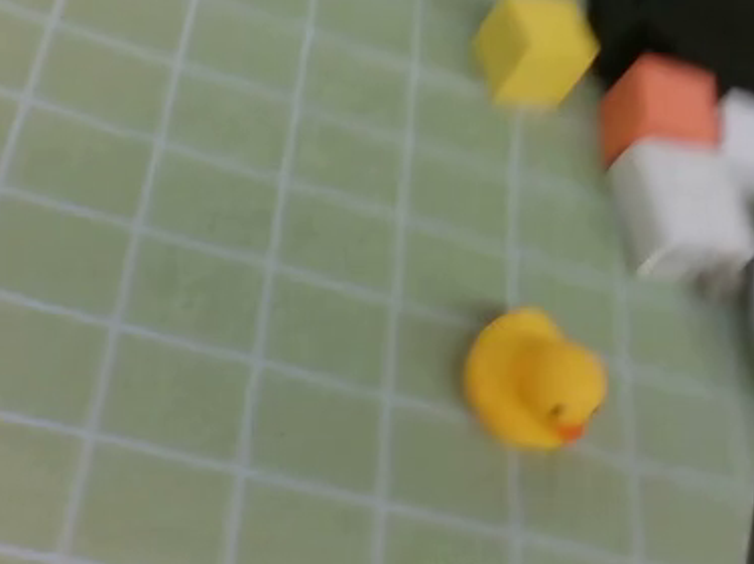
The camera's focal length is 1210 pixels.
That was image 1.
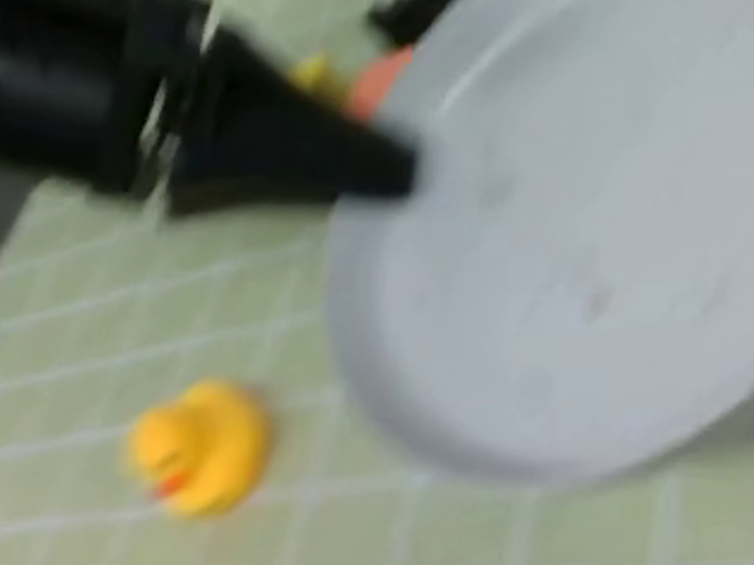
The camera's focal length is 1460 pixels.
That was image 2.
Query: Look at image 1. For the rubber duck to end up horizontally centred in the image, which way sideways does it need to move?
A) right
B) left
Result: B) left
